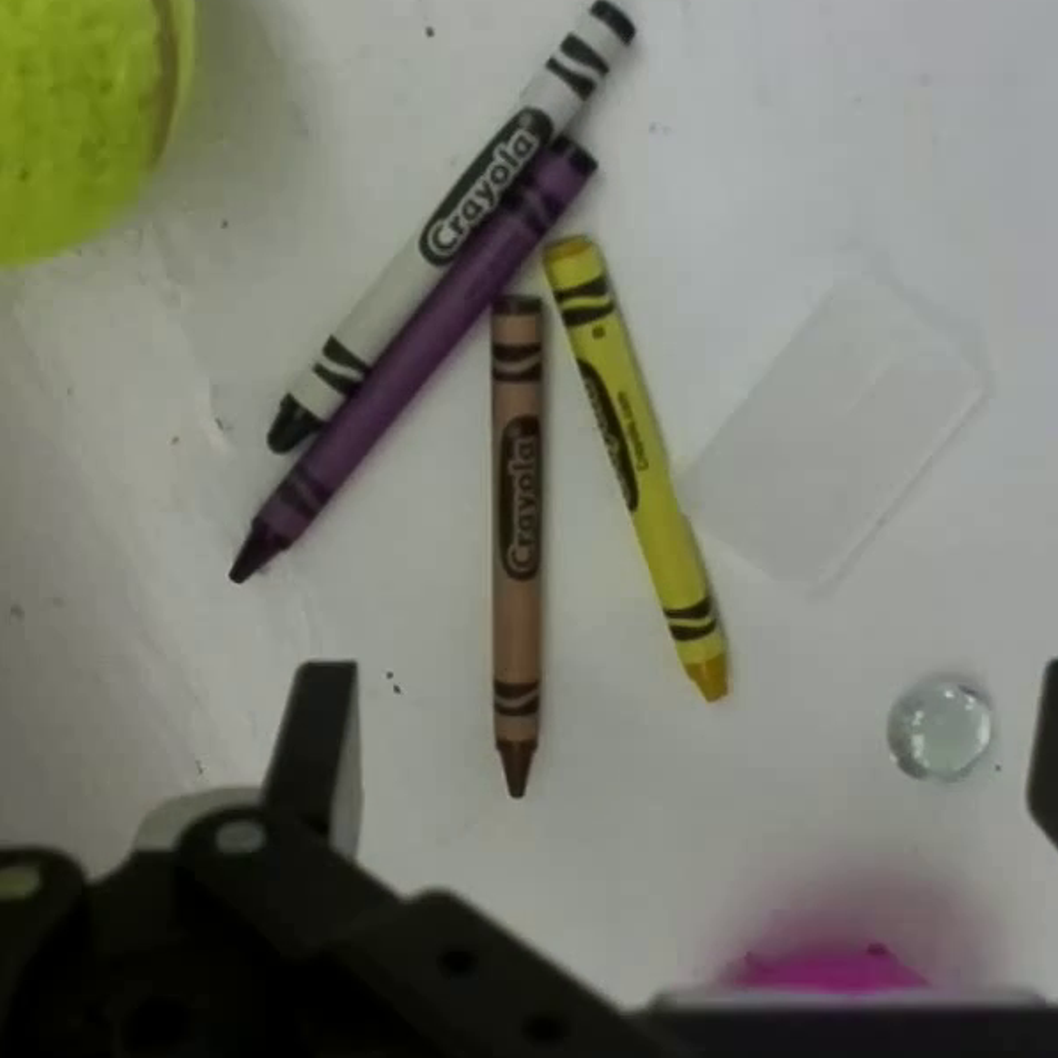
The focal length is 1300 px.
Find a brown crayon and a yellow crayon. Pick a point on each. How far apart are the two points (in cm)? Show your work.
Brown crayon: at (520, 544), depth ~ 21.9 cm
Yellow crayon: at (642, 466), depth ~ 21.8 cm
Difference in the image plane ~ 2.4 cm
Depth difference = 21.9 - 21.8 = 0.1 cm
Distance = sqrt(difference in the image plane**2 + depth difference**2) = sqrt(2.4**2 + 0.1**2) = 2.4 cm
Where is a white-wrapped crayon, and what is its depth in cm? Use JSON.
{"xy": [452, 231], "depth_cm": 20.4}
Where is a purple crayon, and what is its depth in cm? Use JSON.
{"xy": [413, 365], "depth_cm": 21.0}
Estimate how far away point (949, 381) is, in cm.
22.4
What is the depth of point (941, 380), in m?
0.22
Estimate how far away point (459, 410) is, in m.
0.22
